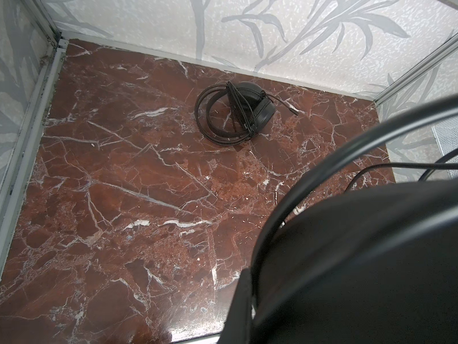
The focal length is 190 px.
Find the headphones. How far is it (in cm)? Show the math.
Pixel: (252, 106)
Opposite edges: (199, 128), (267, 93)
Size in pixels = √((267 − 199)² + (128 − 93)²) = 76 px
True size ≈ 22.5 cm
Depth = focal length × true size / size in pixels = 190 × 22.5 / 76 = 56.2 cm
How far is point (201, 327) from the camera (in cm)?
43.4
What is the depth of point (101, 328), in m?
0.38
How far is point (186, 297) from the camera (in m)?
0.44
